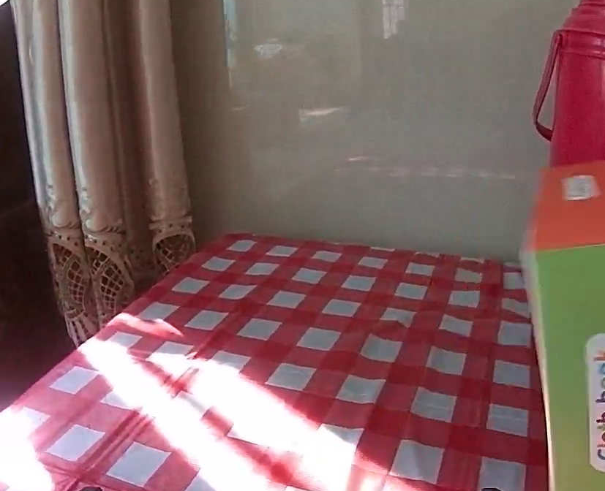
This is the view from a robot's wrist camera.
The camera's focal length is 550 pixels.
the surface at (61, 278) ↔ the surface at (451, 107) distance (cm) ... 54.6
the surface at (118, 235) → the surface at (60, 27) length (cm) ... 28.2
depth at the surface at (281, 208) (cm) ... 74.0
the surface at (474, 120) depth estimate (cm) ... 62.1
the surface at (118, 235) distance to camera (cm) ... 67.7
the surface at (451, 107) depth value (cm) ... 62.7
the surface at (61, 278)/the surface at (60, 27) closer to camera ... surface at (60, 27)
